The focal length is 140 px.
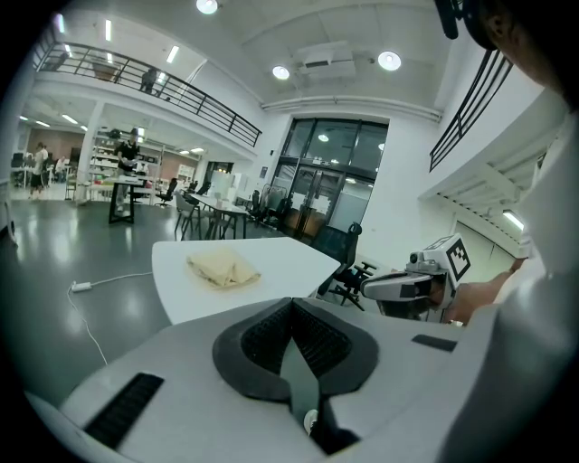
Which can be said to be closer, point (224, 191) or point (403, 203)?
point (403, 203)

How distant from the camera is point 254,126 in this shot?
4.718 meters

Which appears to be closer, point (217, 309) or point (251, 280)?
point (217, 309)

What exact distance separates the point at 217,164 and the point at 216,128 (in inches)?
133.76

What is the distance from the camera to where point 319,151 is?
434.1 cm

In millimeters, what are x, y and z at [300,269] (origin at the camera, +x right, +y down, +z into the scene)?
(60, 234, 778)

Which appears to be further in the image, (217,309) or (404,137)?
(404,137)

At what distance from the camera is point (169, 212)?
116.31 inches

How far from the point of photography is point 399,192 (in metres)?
2.898

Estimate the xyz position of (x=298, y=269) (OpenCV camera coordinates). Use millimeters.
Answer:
(50, 229, 782)

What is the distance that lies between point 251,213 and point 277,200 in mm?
1011

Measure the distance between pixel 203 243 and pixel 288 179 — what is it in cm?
461.7

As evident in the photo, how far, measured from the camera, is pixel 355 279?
169.1 centimetres

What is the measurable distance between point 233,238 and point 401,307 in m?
2.444

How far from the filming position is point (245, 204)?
5.168 metres

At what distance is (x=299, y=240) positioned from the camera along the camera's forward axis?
4.589m

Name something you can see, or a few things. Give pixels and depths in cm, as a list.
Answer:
- pants (223, 267): 43.1 cm

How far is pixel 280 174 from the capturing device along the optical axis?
5036 mm
